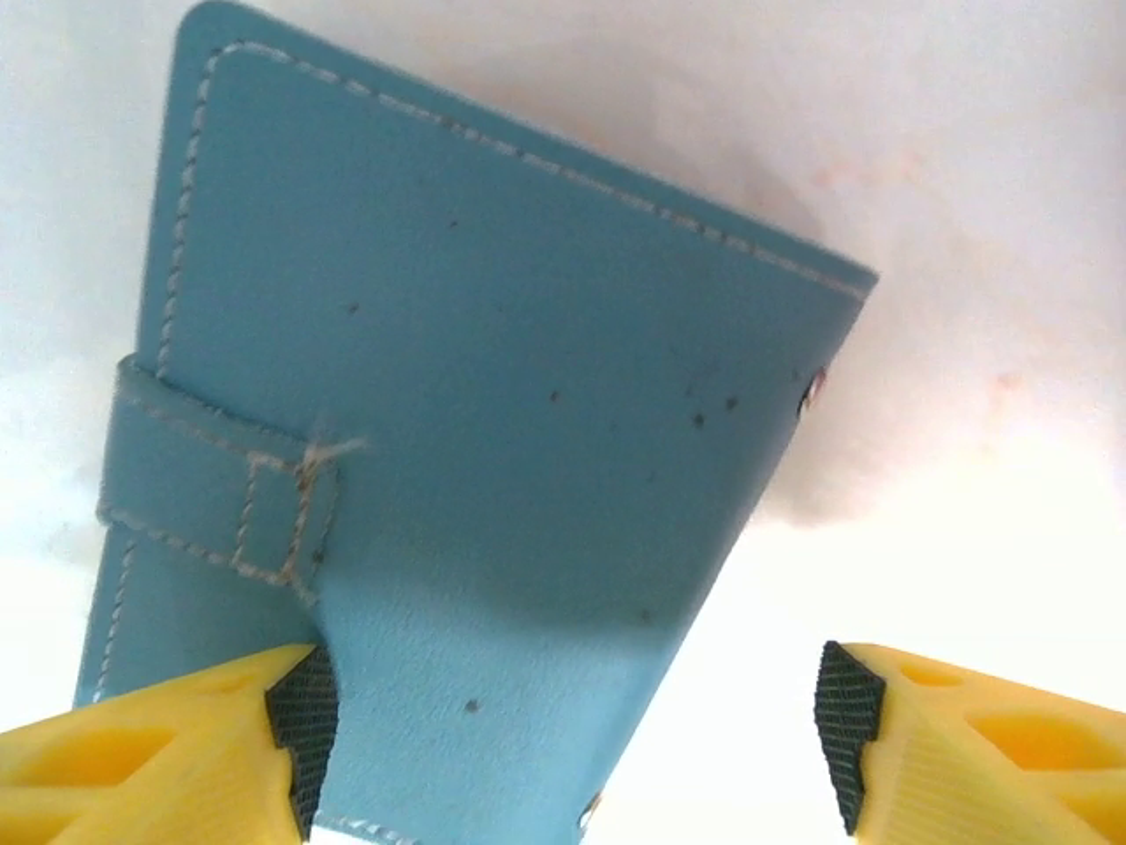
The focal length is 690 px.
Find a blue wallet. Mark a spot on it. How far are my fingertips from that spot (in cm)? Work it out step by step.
Where the fingertips would meet: at (575, 679), depth ≈ 9.4 cm
Blue wallet: at (475, 458), depth ≈ 8.7 cm
Forward = object depth − fingertip depth = 8.7 − 9.4 = -0.7 cm
Right of the fingertips ≈ -1.3 cm
Down from the fingertips ≈ -3.0 cm
Straight-line distance = √(forward² + right² + down²) = √((-0.7)² + (-1.3)² + (-3.0)²) = 3.3 cm
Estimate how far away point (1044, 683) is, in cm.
11.9
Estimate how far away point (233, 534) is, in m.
0.088
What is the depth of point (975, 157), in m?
0.087
